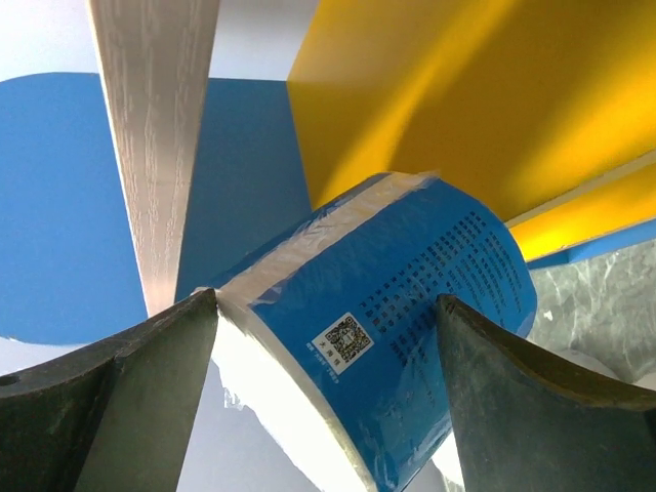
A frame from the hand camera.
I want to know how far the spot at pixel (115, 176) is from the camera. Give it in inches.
12.5 inches
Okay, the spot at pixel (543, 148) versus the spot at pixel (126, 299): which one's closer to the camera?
the spot at pixel (543, 148)
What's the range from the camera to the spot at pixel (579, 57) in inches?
5.3 inches
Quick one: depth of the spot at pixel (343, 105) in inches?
11.5 inches
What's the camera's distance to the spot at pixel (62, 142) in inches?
12.3 inches
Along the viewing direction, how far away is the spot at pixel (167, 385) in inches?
4.3 inches
